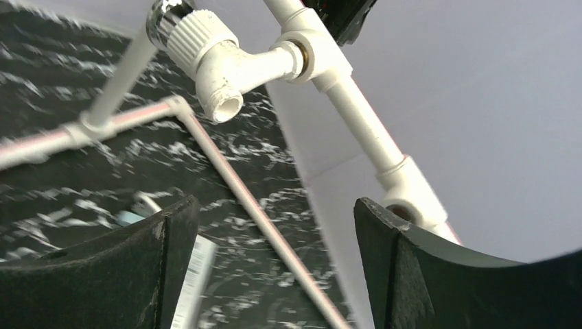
Check: the pipe @ (140, 53) lies to the left of the end effector? Reply YES or NO. YES
Is the pipe @ (140, 53) still farther away than 100 millimeters along the line the tool tip is pointing? Reply YES or NO. YES
